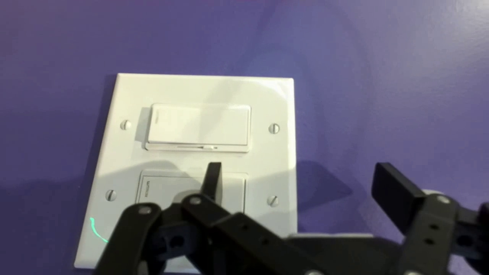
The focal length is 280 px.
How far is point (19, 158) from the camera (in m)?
0.179
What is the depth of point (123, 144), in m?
0.180
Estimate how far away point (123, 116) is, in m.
0.186
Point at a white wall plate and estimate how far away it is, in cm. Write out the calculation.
Location: (267, 164)
Endpoints: (94, 171), (296, 171)
Apparent size = 296 - 94 = 202 px
Physical size ≈ 12.5 cm
Depth = focal length · physical size / apparent size = 280 · 12.5 / 202 = 17.3 cm
